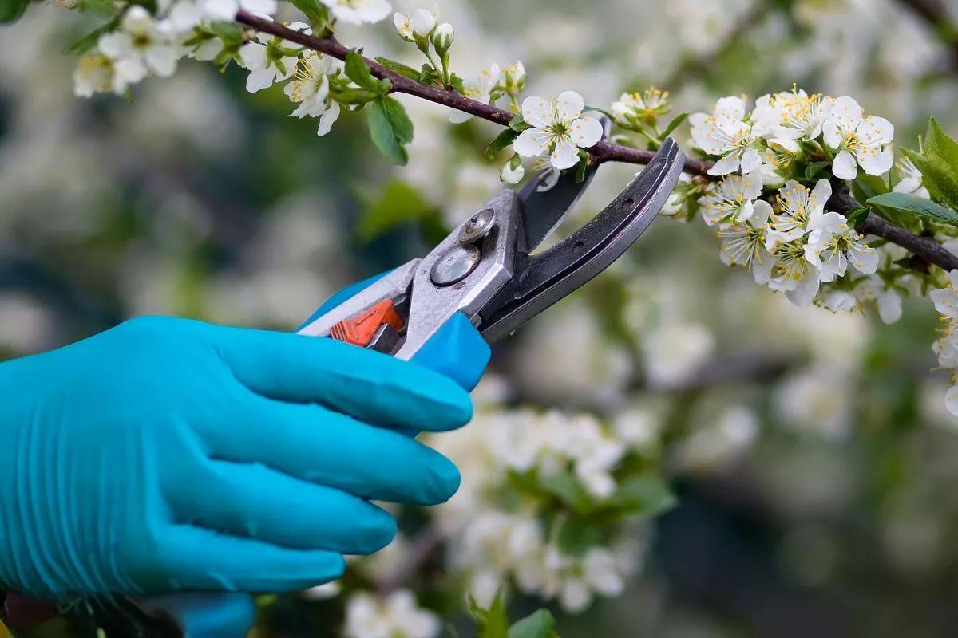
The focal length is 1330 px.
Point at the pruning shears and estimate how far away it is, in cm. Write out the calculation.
Location: (503, 262)
Endpoints: (305, 334), (681, 171)
Size in pixels = √((681 − 305)² + (334 − 171)²) = 410 px
Actual size ≈ 12.6 cm
Depth = focal length × actual size / size in pixels = 1330 × 12.6 / 410 = 40.9 cm
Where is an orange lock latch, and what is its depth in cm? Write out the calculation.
Location: (367, 324)
Endpoints: (332, 337), (397, 312)
Size in pixels = √((397 − 332)² + (337 − 312)²) = 70 px
Actual size ≈ 2.2 cm
Depth = focal length × actual size / size in pixels = 1330 × 2.2 / 70 = 41.8 cm
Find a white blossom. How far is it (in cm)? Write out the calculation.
Location: (556, 129)
Endpoints: (519, 134), (600, 124)
Size in pixels = √((600 − 519)² + (134 − 124)²) = 82 px
Actual size ≈ 2.3 cm
Depth = focal length × actual size / size in pixels = 1330 × 2.3 / 82 = 37.3 cm
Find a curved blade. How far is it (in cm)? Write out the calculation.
Location: (584, 248)
Endpoints: (483, 334), (684, 162)
Size in pixels = √((684 − 483)² + (334 − 162)²) = 265 px
Actual size ≈ 7.8 cm
Depth = focal length × actual size / size in pixels = 1330 × 7.8 / 265 = 39.1 cm
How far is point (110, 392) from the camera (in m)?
0.40
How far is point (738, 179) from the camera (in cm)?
37.3
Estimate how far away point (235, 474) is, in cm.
39.0
